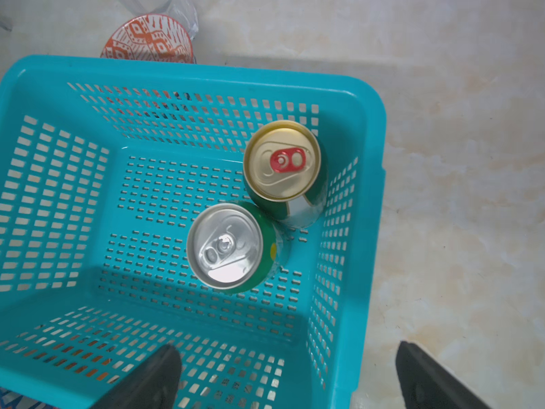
The along-axis distance from the fingertips to the basket @ (x=110, y=149) works out to 23.2 cm.
The gripper-frame move from the fingertips to the green can @ (x=237, y=244) is 3.6 cm left, 0.3 cm up and 6.7 cm forward.
The arm brings its fingertips to the gold-topped can @ (x=285, y=161) by translating the gripper 0.4 cm left, 4.9 cm up and 9.3 cm forward.
The sideways correction needed to align the end effector with the basket @ (x=110, y=149) is 23.0 cm left.
